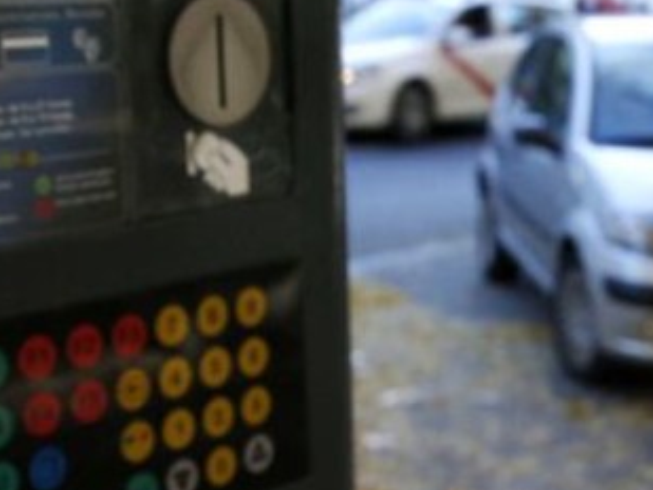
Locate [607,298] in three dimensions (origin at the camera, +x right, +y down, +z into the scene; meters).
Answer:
(1.17, 0.22, 5.36)

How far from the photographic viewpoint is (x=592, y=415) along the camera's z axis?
17.7ft

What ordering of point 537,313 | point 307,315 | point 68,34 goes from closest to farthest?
point 68,34
point 307,315
point 537,313

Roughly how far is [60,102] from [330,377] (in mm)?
400

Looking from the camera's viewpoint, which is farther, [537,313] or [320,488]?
[537,313]

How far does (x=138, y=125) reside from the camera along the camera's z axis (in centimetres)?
104

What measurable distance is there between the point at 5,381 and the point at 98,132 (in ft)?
0.69

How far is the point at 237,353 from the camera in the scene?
45.3 inches

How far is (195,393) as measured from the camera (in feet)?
3.70

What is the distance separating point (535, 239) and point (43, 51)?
5.55 metres

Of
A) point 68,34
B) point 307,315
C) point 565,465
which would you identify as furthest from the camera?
point 565,465

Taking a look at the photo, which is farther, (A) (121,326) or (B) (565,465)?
(B) (565,465)

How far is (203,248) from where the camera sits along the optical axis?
1108 millimetres

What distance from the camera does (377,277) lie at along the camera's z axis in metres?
7.74

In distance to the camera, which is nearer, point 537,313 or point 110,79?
point 110,79

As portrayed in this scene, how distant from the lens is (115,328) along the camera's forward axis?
1057 millimetres

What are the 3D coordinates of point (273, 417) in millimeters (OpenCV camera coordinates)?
(-49, 160, 1191)

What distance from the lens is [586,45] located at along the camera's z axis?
255 inches

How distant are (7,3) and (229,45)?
0.68 ft

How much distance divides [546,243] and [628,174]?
2.40 ft

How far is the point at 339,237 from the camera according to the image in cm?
122

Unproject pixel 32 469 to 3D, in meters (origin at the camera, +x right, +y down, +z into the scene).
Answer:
(-0.24, 0.18, 1.03)

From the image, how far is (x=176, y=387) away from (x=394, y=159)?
11.2 metres
